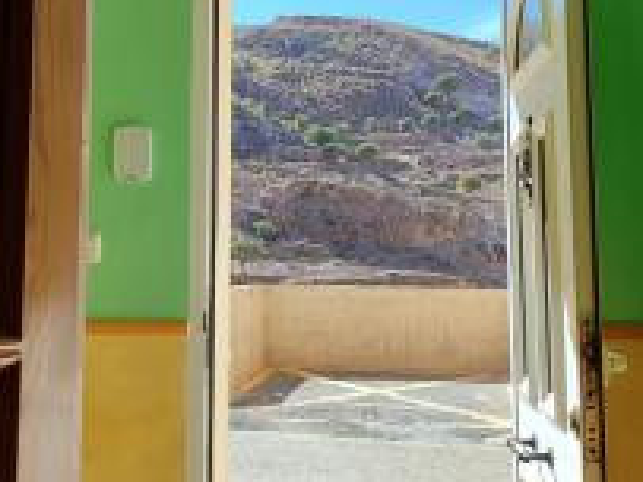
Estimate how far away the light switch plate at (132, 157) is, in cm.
263.3
